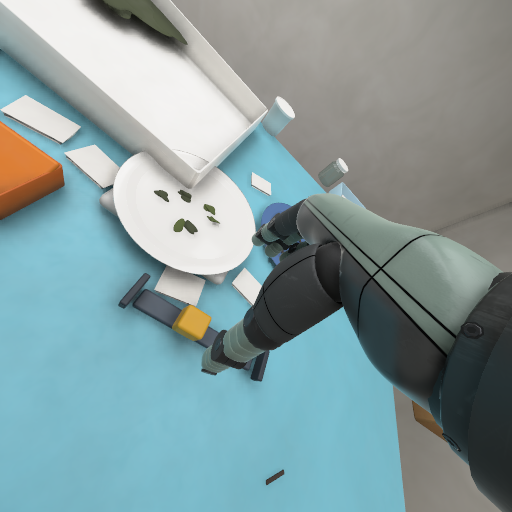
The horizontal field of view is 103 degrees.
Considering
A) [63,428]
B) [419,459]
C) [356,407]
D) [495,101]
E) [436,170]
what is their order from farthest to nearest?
[436,170] > [495,101] > [419,459] > [356,407] > [63,428]

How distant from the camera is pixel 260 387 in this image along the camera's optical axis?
16.79 inches

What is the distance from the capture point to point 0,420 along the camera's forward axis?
0.23 metres

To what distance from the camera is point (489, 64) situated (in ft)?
4.84

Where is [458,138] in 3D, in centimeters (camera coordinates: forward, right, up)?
(180.8, 181.2, 105.2)

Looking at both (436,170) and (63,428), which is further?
(436,170)

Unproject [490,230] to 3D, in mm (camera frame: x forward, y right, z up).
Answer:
(2000, 2321, 252)

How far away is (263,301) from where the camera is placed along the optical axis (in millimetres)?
107

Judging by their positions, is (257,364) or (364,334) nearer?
(364,334)

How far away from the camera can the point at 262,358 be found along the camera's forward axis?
0.41 meters

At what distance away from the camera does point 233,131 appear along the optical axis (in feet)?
2.38

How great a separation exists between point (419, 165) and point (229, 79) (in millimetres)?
2198

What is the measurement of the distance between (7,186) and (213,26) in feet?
8.06

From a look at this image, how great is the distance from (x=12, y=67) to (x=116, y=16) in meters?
0.41

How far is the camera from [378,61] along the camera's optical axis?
163.3 cm

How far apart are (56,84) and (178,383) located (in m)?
0.60

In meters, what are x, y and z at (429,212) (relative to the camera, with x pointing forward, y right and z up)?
(2.330, 2.001, 0.502)

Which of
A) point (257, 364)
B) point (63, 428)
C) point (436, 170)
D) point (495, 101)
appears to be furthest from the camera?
point (436, 170)

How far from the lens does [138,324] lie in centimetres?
34.1

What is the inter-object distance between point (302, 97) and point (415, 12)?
875 millimetres

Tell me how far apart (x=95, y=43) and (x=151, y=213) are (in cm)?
50.4

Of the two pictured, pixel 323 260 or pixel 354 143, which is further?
pixel 354 143

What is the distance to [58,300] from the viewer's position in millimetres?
294
